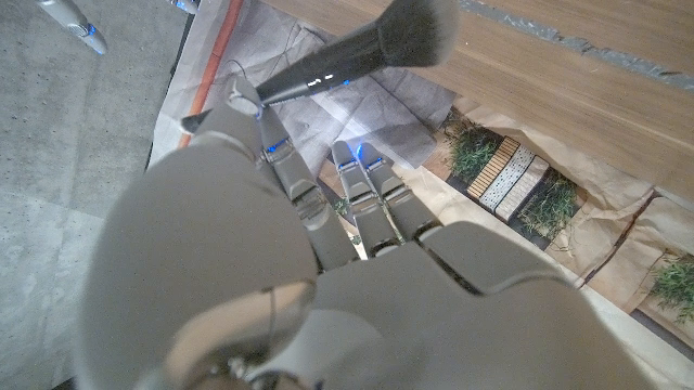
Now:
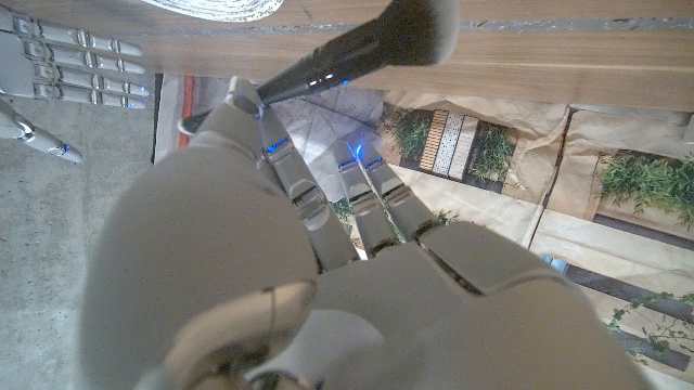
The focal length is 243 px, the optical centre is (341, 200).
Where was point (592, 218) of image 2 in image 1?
[630, 311]
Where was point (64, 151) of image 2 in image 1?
[87, 33]
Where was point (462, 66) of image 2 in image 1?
[579, 107]
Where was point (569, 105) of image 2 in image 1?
[654, 187]
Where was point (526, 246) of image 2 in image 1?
hidden
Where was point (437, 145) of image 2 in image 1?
[494, 176]
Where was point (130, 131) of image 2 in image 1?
[156, 30]
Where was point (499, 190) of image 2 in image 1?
[543, 247]
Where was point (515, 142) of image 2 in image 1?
[581, 204]
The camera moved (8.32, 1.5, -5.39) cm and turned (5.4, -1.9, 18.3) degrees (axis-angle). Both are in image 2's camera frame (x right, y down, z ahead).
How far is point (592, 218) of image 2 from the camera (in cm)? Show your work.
In image 1: (630, 311)
Lens distortion: small, but non-square pixels can throw off triangulation
Estimated depth ≈ 43.8 cm
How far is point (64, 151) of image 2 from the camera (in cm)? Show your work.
In image 1: (87, 33)
Lens distortion: small, but non-square pixels can throw off triangulation
Estimated depth ≈ 32.2 cm
